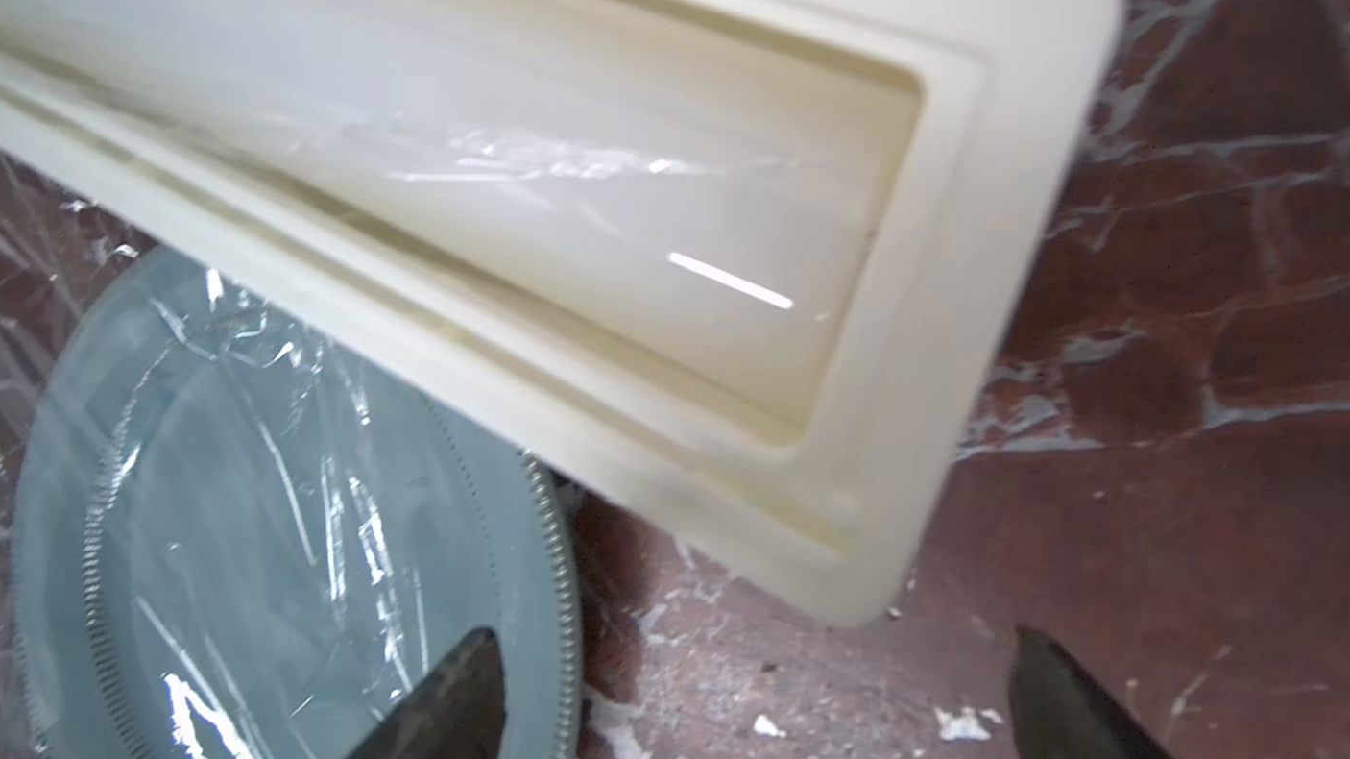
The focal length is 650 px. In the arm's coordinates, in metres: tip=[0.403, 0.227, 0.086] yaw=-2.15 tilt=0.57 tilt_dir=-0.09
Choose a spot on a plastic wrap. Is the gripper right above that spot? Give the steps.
Plastic wrap: pixel (199, 533)
Going straight down, the gripper lands at: (839, 508)
Offset right in the picture ≈ -0.209 m
Offset up in the picture ≈ -0.023 m
Picture right, in the arm's axes = (cos(yaw), sin(yaw)) = (cos(-2.15), sin(-2.15)) = (-0.547, -0.837)
Picture up, in the arm's axes = (-sin(yaw), cos(yaw)) = (0.837, -0.547)
Move = offset right * picture right + offset up * picture up = -0.209 * (-0.547, -0.837) + (-0.023) * (0.837, -0.547) = (0.095, 0.188) m
Target = tip + move = (0.403, 0.227) + (0.095, 0.188) = (0.498, 0.415) m
Distance to move = sqrt(0.095^2 + 0.188^2) = 0.211 m
Lined up (within 0.02 m)? 0.211 >= 0.02, so no
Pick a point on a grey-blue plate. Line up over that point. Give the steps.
Grey-blue plate: pixel (276, 526)
Going straight down, the gripper lands at: (839, 508)
Offset right in the picture ≈ -0.177 m
Offset up in the picture ≈ -0.018 m
Picture right, in the arm's axes = (cos(yaw), sin(yaw)) = (cos(-2.15), sin(-2.15)) = (-0.547, -0.837)
Picture up, in the arm's axes = (-sin(yaw), cos(yaw)) = (0.837, -0.547)
Move = offset right * picture right + offset up * picture up = -0.177 * (-0.547, -0.837) + (-0.018) * (0.837, -0.547) = (0.082, 0.158) m
Target = tip + move = (0.403, 0.227) + (0.082, 0.158) = (0.485, 0.385) m
Distance to move = sqrt(0.082^2 + 0.158^2) = 0.178 m
Lined up already (within 0.02 m)? 0.178 >= 0.02, so no
